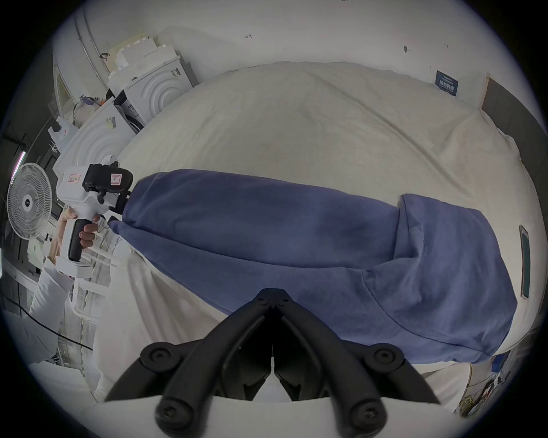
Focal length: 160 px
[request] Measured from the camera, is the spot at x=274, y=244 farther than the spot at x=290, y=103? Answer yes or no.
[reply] No
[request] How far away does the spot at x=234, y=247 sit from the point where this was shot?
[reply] 16.6 centimeters
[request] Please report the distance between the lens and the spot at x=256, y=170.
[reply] 22.7 centimeters
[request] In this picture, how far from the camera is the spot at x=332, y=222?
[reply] 16.6 centimeters
